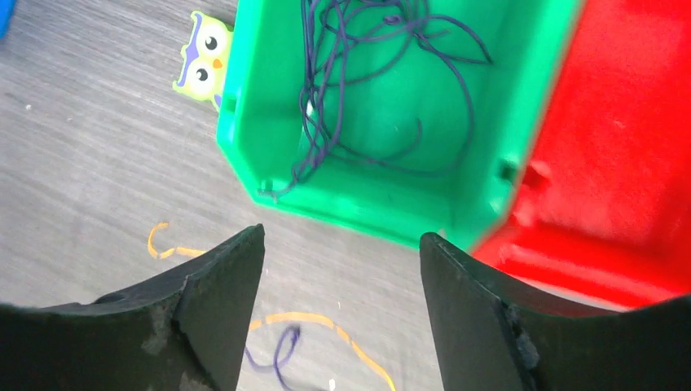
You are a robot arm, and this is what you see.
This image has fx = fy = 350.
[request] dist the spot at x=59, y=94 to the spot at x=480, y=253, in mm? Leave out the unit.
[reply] 306
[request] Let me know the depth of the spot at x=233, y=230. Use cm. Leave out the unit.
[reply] 24.9
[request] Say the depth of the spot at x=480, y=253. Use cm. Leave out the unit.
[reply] 16.7
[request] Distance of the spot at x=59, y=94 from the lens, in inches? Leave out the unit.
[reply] 10.1
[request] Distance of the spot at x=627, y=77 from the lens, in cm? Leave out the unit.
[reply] 18.2
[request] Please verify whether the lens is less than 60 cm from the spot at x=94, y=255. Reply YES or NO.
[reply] YES.
